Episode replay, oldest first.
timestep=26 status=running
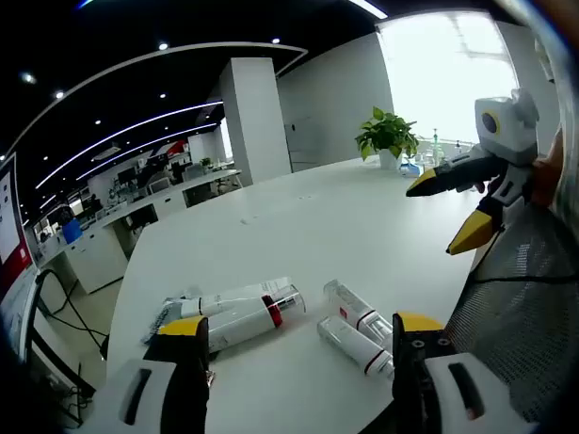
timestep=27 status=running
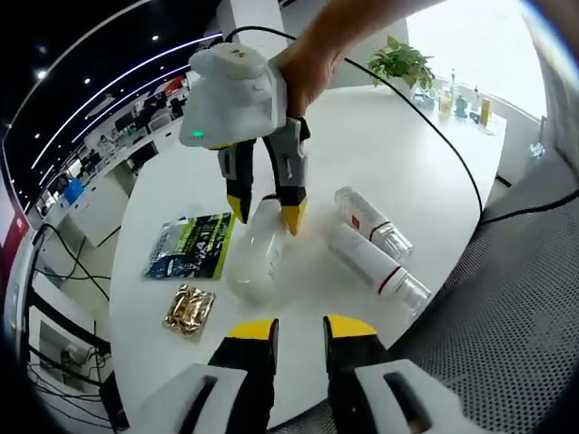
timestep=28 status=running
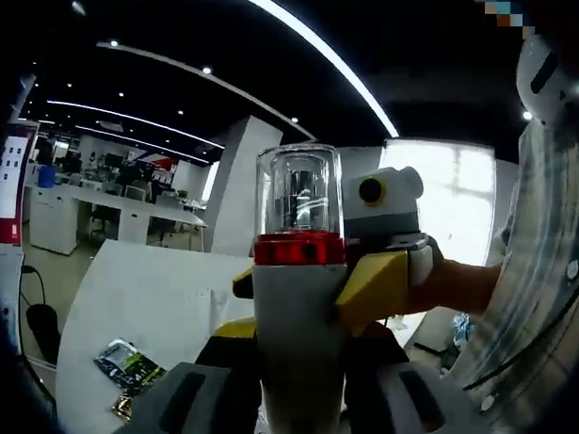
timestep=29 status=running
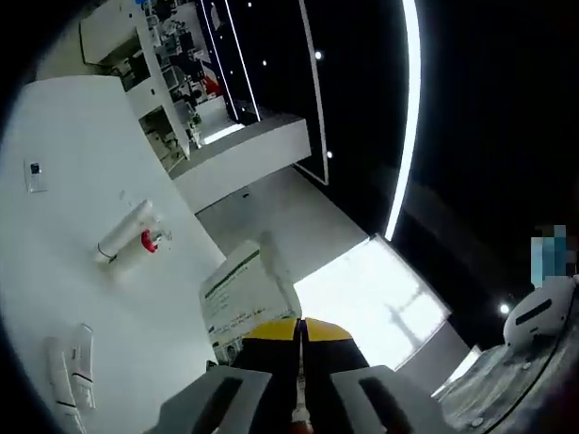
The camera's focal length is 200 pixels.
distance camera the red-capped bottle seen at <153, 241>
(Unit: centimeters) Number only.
29.3
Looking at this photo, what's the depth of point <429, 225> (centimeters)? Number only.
208.2
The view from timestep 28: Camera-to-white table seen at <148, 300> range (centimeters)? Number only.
48.6
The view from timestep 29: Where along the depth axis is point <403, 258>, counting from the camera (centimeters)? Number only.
251.1
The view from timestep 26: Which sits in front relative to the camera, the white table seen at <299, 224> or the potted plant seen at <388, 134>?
white table
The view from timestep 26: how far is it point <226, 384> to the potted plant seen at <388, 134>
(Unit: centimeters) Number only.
117.6
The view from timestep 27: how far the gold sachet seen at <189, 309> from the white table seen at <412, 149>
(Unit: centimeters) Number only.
49.7
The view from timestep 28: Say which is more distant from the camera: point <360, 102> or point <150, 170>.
point <150, 170>
